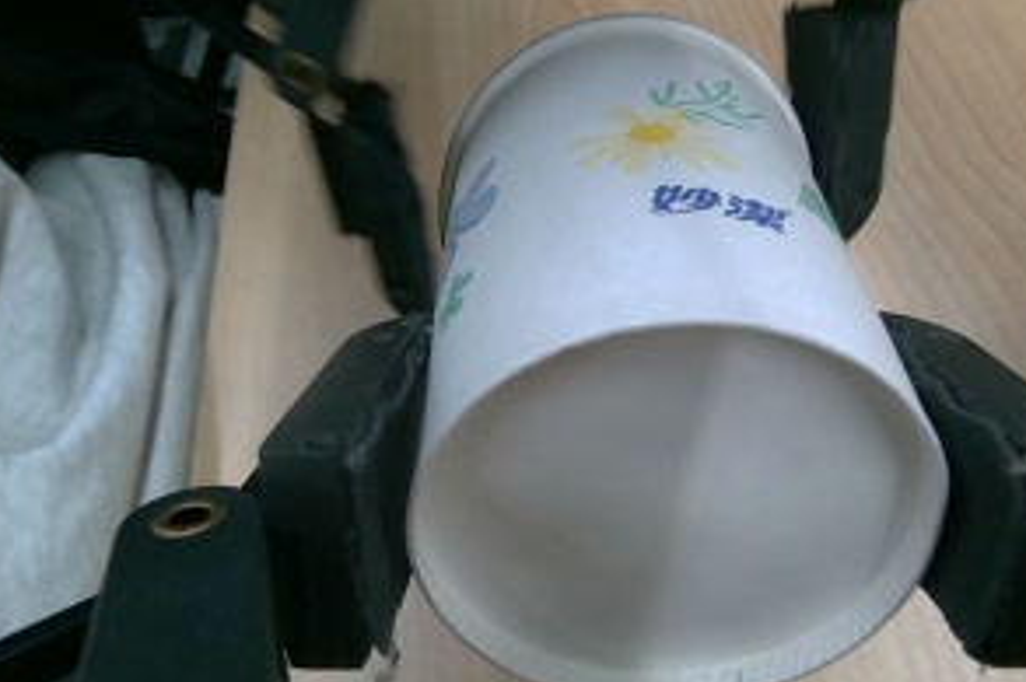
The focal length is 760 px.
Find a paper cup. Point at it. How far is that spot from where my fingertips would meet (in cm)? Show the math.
Where the fingertips would meet: at (645, 386), depth ~ 11.2 cm
Paper cup: at (677, 512), depth ~ 7.5 cm
Ahead = object depth - fingertip depth = 7.5 - 11.2 = -3.7 cm
Right of the fingertips ~ 0.0 cm
Down from the fingertips ~ 1.0 cm
Straight-line distance = sqrt(ahead**2 + right**2 + down**2) = sqrt((-3.7)**2 + 0.0**2 + 1.0**2) = 3.8 cm
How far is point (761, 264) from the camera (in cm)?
7.1
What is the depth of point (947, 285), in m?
0.214
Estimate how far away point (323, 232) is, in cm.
25.1
